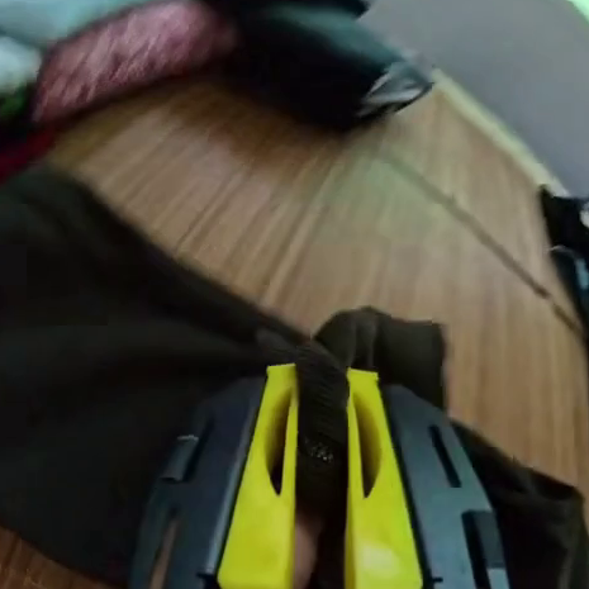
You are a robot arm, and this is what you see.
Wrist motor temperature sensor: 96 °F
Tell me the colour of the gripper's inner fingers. The gripper's inner fingers are bright yellow.
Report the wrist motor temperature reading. The wrist motor temperature is 96 °F.
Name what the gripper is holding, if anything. A piece of dark fabric
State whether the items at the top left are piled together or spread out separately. Piled together
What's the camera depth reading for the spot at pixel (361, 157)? 60.3 cm.
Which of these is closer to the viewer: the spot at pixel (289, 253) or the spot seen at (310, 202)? The spot at pixel (289, 253).
